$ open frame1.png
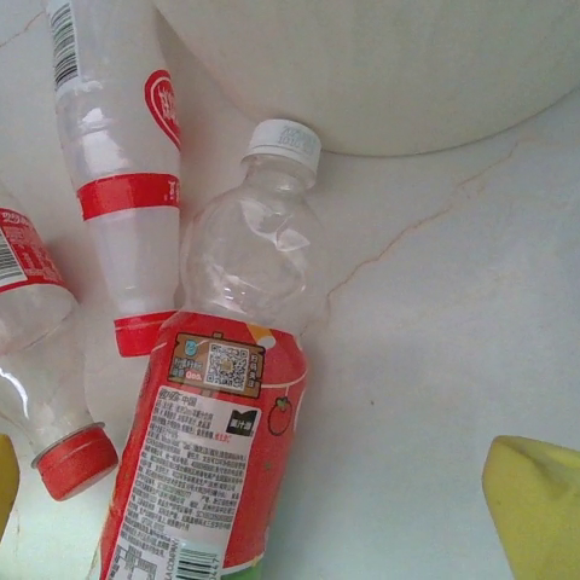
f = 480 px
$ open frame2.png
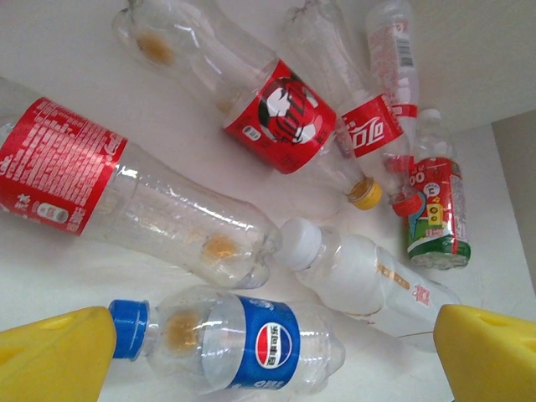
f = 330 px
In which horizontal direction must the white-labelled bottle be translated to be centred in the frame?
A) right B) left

B) left

